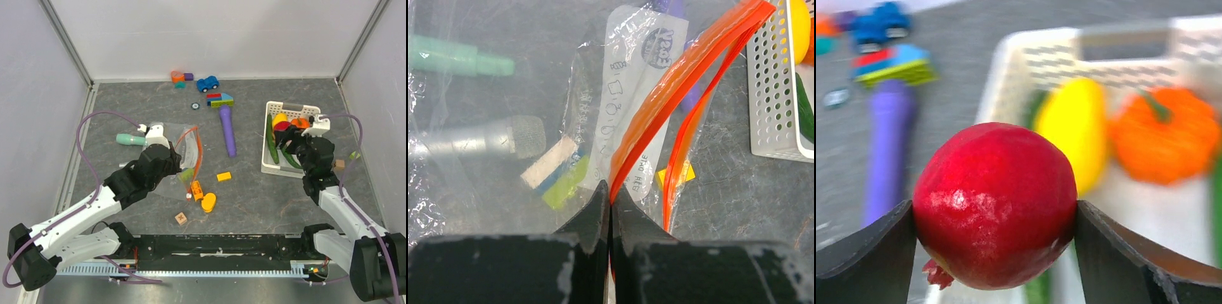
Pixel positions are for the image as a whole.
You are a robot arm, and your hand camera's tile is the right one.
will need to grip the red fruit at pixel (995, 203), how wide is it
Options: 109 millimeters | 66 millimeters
66 millimeters

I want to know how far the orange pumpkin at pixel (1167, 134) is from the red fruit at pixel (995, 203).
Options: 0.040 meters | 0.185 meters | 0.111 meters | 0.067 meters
0.185 meters

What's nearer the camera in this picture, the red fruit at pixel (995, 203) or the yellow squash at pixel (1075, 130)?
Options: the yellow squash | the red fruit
the red fruit

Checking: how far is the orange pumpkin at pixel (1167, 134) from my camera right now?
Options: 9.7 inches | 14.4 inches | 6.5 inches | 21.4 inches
9.7 inches

